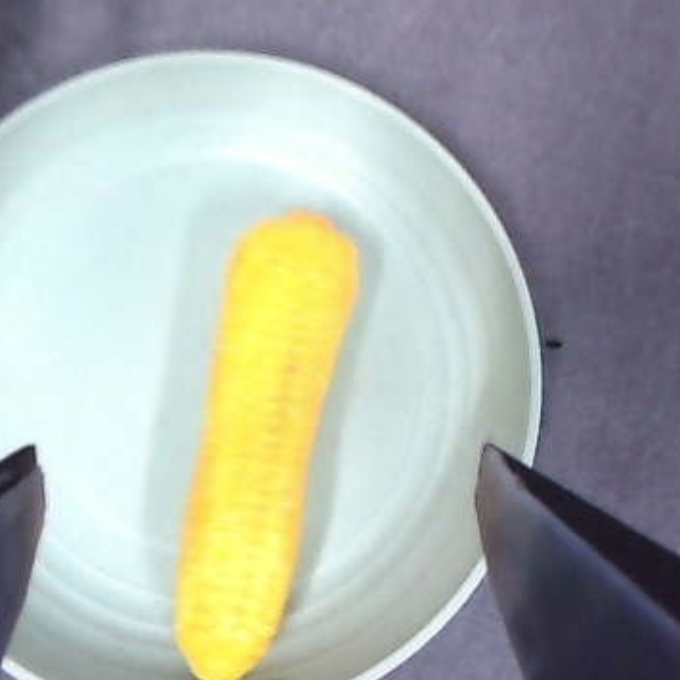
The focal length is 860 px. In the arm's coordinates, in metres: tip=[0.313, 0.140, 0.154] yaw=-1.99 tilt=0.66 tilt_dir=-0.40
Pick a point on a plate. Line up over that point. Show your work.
Plate: at (48, 302)
Going straight down, the gripper lands at: (261, 506)
Gap right in the picture ≈ -0.071 m
Gap up in the picture ≈ 0.066 m
Picture right, in the arm's axes = (cos(yaw), sin(yaw)) = (cos(-1.99), sin(-1.99)) = (-0.407, -0.913)
Picture up, in the arm's axes = (-sin(yaw), cos(yaw)) = (0.913, -0.407)
Move = gap right × picture right + gap up × picture up = -0.071 × (-0.407, -0.913) + 0.066 × (0.913, -0.407) = (0.089, 0.038) m
Target = tip + move = (0.313, 0.140) + (0.089, 0.038) = (0.402, 0.178) m
Distance to move = √(0.089² + 0.038²) = 0.097 m
Lined up before moving (within 0.02 m)? 0.097 ≥ 0.02, so no
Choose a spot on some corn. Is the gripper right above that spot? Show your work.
Corn: at (291, 285)
Going straight down, the gripper lands at: (261, 506)
Gap right in the picture ≈ 0.008 m
Gap up in the picture ≈ 0.061 m
Picture right, in the arm's axes = (cos(yaw), sin(yaw)) = (cos(-1.99), sin(-1.99)) = (-0.407, -0.913)
Picture up, in the arm's axes = (-sin(yaw), cos(yaw)) = (0.913, -0.407)
Move = gap right × picture right + gap up × picture up = 0.008 × (-0.407, -0.913) + 0.061 × (0.913, -0.407) = (0.052, -0.032) m
Target = tip + move = (0.313, 0.140) + (0.052, -0.032) = (0.365, 0.108) m
Distance to move = √(0.052² + (-0.032)²) = 0.061 m
Lined up (within 0.02 m)? 0.061 ≥ 0.02, so no
